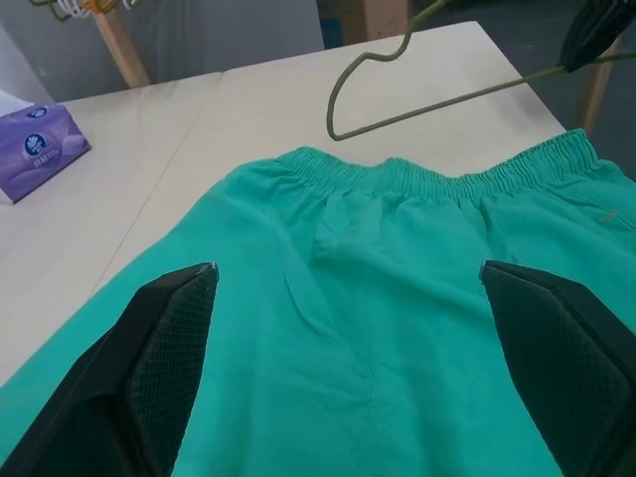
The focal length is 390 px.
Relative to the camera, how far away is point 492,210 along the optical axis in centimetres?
25.1

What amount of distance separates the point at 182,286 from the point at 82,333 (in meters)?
0.191

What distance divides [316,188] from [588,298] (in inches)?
9.11

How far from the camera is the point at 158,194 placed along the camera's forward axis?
0.389 metres

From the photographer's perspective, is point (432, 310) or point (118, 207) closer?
point (432, 310)

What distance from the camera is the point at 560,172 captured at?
0.261 m

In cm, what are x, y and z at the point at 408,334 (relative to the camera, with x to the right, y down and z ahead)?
(4.6, 4.7, 19.8)

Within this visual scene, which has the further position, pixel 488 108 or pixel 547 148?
pixel 488 108

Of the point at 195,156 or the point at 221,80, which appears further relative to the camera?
the point at 221,80

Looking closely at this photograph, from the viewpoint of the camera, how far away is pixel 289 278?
0.234m

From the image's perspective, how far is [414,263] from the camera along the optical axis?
0.219 m

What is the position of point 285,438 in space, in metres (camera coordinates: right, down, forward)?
(-0.014, 0.087, 0.172)

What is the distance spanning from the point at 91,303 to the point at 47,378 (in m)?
0.050

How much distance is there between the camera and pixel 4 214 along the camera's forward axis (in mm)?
423

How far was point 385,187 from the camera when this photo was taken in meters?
0.272

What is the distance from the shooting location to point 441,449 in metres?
0.159

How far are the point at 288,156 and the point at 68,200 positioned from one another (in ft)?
0.882

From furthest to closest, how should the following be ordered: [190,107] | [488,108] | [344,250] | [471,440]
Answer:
[190,107] > [488,108] > [344,250] > [471,440]

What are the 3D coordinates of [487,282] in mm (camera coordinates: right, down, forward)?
(44, 11, 102)

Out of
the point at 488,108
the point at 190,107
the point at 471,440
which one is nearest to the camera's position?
the point at 471,440

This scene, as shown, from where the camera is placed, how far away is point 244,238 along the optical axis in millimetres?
260

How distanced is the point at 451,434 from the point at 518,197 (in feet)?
0.539

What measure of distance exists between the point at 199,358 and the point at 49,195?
448 mm
